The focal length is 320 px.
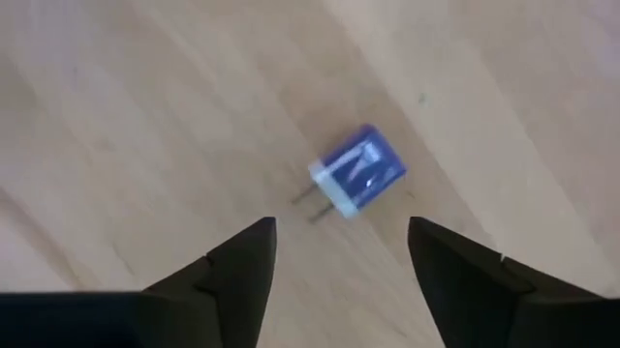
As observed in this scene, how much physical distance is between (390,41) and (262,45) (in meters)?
0.065

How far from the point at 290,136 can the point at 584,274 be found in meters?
0.189

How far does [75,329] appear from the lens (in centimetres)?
3.6

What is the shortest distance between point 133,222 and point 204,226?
38 millimetres

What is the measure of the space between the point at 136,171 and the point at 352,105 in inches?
4.65

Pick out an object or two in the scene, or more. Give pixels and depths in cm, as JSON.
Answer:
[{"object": "small purple plug adapter", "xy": [356, 178], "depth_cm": 14.6}]

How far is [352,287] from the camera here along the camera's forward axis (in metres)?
0.179

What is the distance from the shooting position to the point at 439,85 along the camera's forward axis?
0.164m

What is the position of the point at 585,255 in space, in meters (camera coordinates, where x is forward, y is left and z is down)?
(0.181, -0.159, 0.047)

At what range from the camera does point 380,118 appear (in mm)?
165

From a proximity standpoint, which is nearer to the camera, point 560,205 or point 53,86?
point 53,86

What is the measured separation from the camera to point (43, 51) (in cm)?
15.3

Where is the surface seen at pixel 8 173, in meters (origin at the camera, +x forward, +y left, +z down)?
(0.161, 0.158, -0.001)

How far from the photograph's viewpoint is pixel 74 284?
17.2 centimetres

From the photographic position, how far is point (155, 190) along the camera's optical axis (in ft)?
0.545

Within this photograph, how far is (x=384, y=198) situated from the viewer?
0.172 m

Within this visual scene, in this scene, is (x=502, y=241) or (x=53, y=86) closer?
(x=53, y=86)
